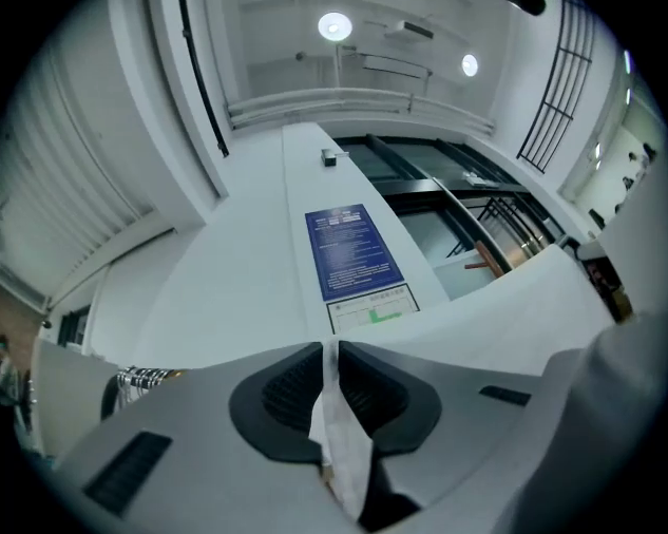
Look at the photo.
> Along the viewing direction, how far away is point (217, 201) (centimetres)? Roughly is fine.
92 cm.
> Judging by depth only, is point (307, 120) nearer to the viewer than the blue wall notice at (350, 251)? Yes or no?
No.
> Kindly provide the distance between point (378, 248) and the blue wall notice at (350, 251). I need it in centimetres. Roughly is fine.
11 cm.
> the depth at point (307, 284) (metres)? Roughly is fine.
0.56 m.
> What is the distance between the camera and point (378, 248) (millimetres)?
632 mm.
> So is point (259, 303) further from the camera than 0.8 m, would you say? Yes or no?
No.
